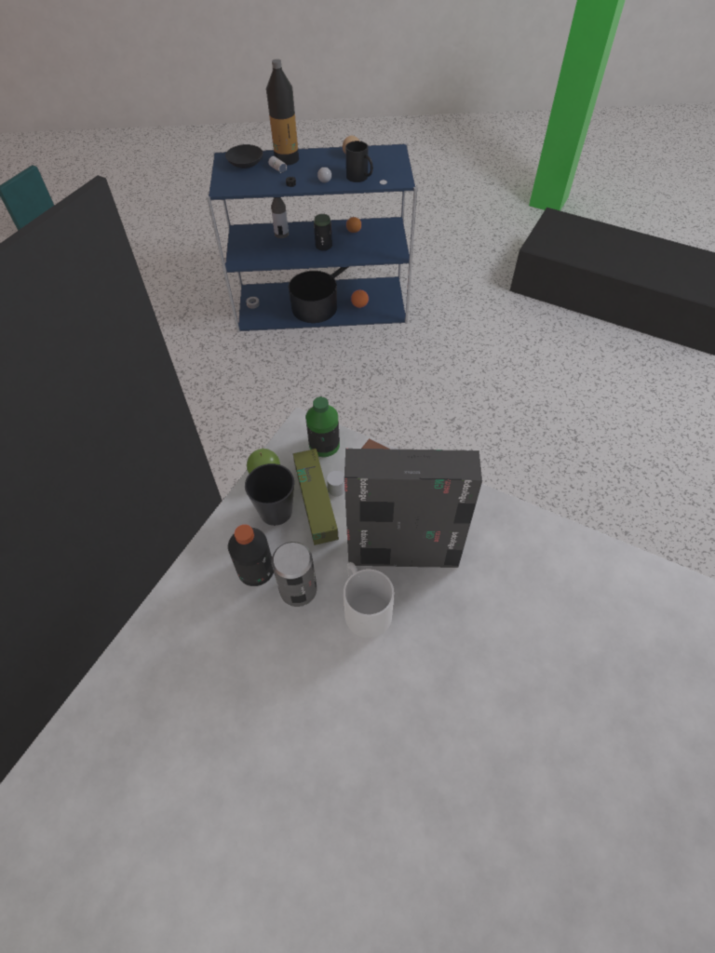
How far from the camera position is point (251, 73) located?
10.987 ft

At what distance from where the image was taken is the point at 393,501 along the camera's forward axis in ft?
3.020

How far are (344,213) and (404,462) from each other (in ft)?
8.149

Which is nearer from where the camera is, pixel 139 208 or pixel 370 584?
pixel 370 584

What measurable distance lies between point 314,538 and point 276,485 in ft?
0.431

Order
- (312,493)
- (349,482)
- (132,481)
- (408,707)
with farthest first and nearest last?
1. (132,481)
2. (312,493)
3. (408,707)
4. (349,482)

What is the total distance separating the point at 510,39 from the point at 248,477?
133.24 inches

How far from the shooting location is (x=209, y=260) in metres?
2.813

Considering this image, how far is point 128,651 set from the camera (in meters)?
1.018

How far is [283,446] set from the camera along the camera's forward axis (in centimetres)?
126.1

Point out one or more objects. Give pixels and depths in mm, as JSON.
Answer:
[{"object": "cup", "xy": [271, 489], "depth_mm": 1165}, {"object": "box", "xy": [316, 497], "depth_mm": 1140}]

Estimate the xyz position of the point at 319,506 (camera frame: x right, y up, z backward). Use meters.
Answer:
(-0.070, -0.056, -1.128)

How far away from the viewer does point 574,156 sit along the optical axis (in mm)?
2763

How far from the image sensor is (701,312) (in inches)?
91.08

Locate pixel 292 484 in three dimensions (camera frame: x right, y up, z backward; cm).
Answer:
(-11.6, -1.4, -109.1)

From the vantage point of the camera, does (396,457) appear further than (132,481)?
No

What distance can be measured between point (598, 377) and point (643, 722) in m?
1.686

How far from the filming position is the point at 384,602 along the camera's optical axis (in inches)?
41.65
